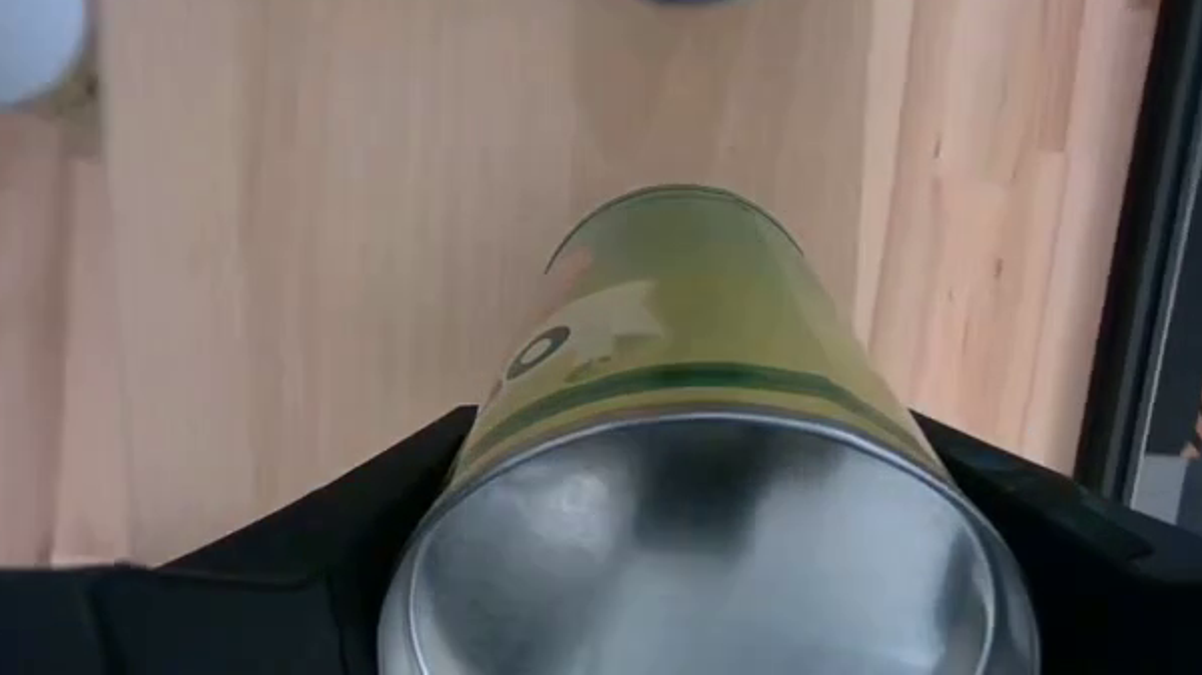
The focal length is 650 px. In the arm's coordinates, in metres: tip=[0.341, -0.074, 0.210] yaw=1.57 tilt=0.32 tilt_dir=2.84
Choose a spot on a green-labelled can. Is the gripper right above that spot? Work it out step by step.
Green-labelled can: pixel (692, 435)
Spot straight below the gripper: (684, 430)
Offset right in the picture: about -0.008 m
Offset up in the picture: about 0.010 m
Picture right, in the arm's axes = (cos(yaw), sin(yaw)) = (cos(1.57), sin(1.57)) = (0.001, 1.000)
Picture up, in the arm's axes = (-sin(yaw), cos(yaw)) = (-1.000, 0.001)
Move = offset right * picture right + offset up * picture up = -0.008 * (0.001, 1.000) + 0.010 * (-1.000, 0.001) = (-0.010, -0.008) m
Target = tip + move = (0.341, -0.074) + (-0.010, -0.008) = (0.331, -0.082) m
Length of the move = sqrt((-0.010)^2 + (-0.008)^2) = 0.013 m
Lined up (within 0.02 m)? 0.013 < 0.02, so yes
